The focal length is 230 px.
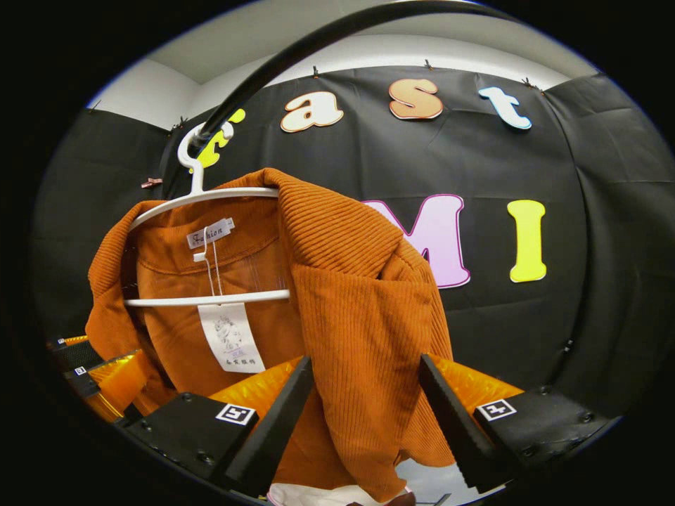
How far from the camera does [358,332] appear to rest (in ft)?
0.492

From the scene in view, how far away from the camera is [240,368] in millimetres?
191

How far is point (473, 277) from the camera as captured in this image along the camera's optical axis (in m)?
0.614

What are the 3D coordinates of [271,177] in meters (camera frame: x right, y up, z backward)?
(-0.055, 0.070, -0.171)

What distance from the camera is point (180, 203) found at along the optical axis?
0.167 metres

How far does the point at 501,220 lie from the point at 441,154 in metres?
0.323

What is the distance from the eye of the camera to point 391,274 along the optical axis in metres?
0.165

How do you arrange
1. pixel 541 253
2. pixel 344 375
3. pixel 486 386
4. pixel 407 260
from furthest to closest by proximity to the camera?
pixel 541 253 → pixel 407 260 → pixel 344 375 → pixel 486 386

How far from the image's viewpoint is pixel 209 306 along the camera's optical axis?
0.183 meters

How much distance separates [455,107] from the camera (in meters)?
0.618

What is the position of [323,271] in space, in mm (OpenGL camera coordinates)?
(-9, -14, -151)

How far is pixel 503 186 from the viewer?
1.929 ft

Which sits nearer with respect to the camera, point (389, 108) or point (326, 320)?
point (326, 320)

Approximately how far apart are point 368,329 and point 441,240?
572 millimetres

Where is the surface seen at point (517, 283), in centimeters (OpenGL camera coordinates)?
(61.0, -11.7, -58.3)

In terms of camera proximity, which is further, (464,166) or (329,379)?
(464,166)

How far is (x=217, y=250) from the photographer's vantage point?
18.9 cm

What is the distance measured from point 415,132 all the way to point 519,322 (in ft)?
2.870

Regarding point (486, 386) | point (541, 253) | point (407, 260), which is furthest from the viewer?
point (541, 253)

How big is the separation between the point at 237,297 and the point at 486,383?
0.198 m

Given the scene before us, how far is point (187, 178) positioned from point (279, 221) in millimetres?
934

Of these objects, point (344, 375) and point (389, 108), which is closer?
point (344, 375)
